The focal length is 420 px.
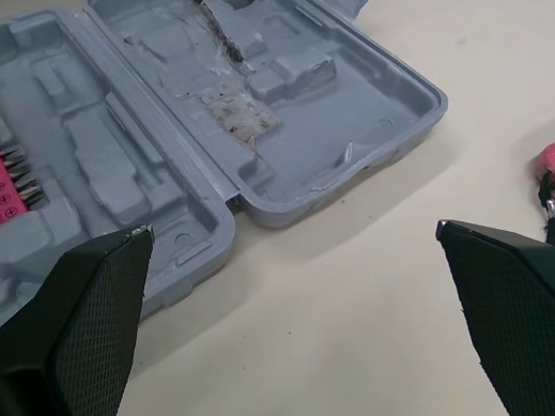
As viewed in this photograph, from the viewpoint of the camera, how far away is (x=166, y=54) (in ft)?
0.80

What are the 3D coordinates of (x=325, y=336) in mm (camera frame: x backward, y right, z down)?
(-165, 18, 49)

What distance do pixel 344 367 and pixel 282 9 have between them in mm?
221

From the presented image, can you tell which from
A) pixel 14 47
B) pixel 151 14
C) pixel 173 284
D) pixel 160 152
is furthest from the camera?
pixel 151 14

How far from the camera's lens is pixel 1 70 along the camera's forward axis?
0.23 m

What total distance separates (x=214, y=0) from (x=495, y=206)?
0.20 metres

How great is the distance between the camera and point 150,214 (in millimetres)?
179

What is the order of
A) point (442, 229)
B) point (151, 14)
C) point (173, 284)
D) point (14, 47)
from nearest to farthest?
1. point (442, 229)
2. point (173, 284)
3. point (14, 47)
4. point (151, 14)

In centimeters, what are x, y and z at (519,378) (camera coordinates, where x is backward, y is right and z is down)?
(-7.6, 4.2, 3.0)

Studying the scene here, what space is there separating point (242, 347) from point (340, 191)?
8.7 centimetres

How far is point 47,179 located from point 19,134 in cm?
3.6

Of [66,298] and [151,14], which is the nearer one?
[66,298]

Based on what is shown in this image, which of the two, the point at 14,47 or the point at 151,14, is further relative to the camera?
the point at 151,14

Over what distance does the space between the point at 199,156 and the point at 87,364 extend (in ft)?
0.45

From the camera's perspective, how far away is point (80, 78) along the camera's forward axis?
0.22 metres

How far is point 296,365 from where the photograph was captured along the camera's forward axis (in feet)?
0.52

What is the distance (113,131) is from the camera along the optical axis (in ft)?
0.66

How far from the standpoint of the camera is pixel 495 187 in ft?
0.70

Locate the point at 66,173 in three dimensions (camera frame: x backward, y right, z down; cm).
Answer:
(-19.0, -9.8, -1.6)

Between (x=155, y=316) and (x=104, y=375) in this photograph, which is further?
(x=155, y=316)

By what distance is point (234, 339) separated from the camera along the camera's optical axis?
16.1cm

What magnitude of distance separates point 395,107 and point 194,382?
0.17m

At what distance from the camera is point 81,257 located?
75 millimetres
